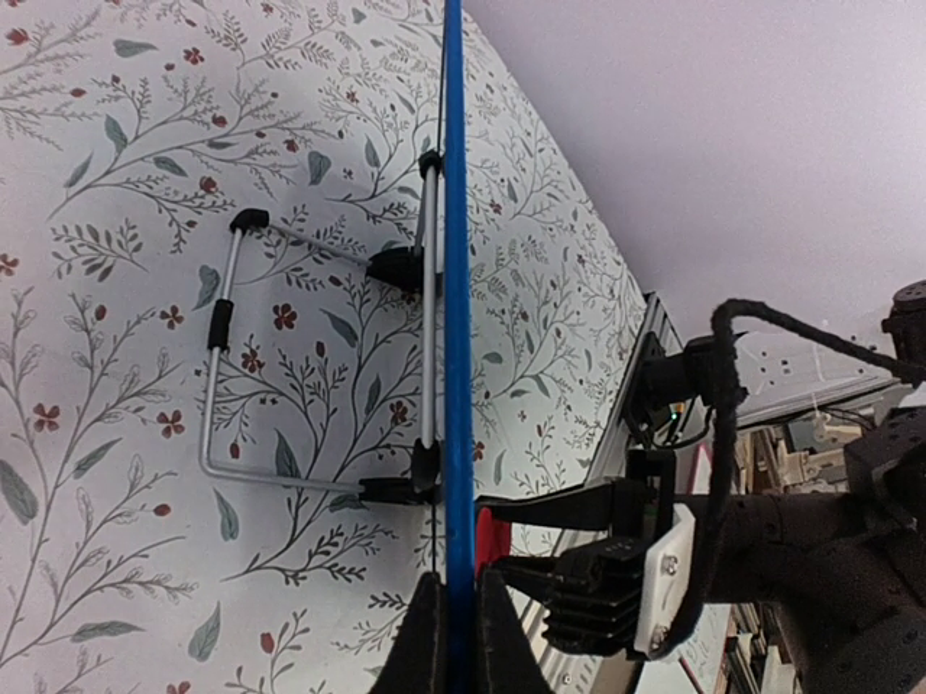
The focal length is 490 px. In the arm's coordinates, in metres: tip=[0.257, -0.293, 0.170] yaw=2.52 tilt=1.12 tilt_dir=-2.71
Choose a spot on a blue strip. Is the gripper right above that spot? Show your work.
Blue strip: at (457, 386)
Spot straight below the gripper: (207, 557)
Error right in the image ≈ -0.009 m (as if seen from straight overhead; perspective puts the point's pixel right of the landing spot)
Error up in the image ≈ 0.042 m
Image right, in the arm's axes = (cos(yaw), sin(yaw)) = (cos(2.52), sin(2.52)) = (-0.813, 0.582)
Image up, in the arm's axes = (-sin(yaw), cos(yaw)) = (-0.582, -0.813)
Move = error right × image right + error up × image up = -0.009 × (-0.813, 0.582) + 0.042 × (-0.582, -0.813) = (-0.017, -0.039) m
Target = tip + move = (0.257, -0.293) + (-0.017, -0.039) = (0.240, -0.332) m
Distance to move = √((-0.017)² + (-0.039)²) = 0.043 m
Lined up (within 0.02 m)? 0.043 ≥ 0.02, so no
